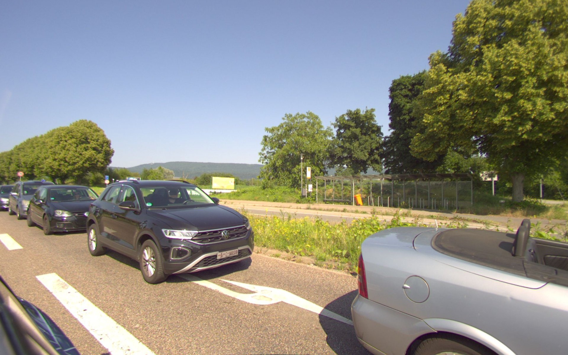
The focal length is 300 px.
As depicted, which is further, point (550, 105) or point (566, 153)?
point (566, 153)

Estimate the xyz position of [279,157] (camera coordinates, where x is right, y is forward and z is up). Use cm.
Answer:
(-3, 3441, 218)

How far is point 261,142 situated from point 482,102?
26.1 m

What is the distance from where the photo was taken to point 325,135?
38689mm

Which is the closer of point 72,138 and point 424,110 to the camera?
point 424,110

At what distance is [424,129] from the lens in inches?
942

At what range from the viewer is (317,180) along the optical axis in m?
33.7

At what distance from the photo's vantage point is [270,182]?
3499 cm

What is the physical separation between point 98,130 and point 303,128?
59728 millimetres

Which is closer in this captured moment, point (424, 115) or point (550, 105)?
point (550, 105)

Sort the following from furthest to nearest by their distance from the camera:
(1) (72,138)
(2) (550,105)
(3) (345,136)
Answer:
(1) (72,138) > (3) (345,136) > (2) (550,105)

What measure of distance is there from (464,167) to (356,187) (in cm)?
1229

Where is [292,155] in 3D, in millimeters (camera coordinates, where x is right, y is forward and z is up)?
(1666, 37407, 2592)

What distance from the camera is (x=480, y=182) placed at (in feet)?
110

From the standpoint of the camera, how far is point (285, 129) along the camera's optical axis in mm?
34321

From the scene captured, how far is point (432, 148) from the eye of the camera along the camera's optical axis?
68.5 ft

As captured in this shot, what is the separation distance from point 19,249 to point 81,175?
7150 centimetres

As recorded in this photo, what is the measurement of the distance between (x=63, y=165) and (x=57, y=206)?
225ft

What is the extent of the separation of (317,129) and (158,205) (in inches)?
1172

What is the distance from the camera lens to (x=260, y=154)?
3812 cm

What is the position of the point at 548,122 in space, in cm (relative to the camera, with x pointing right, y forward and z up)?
(1328, 1461, 260)

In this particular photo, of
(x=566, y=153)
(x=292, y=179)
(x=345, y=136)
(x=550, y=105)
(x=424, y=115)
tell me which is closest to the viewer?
(x=550, y=105)

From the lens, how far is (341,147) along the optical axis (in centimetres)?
3426
